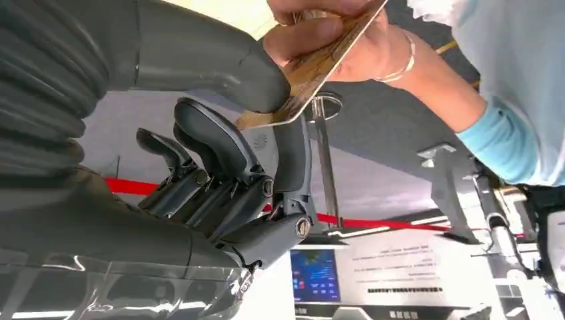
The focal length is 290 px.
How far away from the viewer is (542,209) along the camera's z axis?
4.689 ft

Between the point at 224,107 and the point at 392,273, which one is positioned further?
the point at 392,273

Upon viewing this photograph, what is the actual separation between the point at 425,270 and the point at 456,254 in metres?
0.768

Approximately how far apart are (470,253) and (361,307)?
2.948 m

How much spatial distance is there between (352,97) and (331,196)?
0.715 metres

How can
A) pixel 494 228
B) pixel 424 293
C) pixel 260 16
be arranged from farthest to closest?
pixel 424 293, pixel 494 228, pixel 260 16

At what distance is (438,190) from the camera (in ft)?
9.650

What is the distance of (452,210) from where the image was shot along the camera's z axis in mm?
2800

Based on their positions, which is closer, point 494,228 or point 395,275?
point 494,228

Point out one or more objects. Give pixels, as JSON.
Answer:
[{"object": "thin tan card", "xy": [312, 67]}]

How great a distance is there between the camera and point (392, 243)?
23.453 ft

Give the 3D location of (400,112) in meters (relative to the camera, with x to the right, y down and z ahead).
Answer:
(0.924, -0.391, 2.253)

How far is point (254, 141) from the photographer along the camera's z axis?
149.3cm

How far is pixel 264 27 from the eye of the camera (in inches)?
18.59

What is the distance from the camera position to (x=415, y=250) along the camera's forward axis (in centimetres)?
675.2

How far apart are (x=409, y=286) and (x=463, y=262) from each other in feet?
4.309

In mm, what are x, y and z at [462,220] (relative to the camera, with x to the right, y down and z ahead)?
(1721, 559, 2748)

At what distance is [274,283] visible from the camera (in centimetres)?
347.6
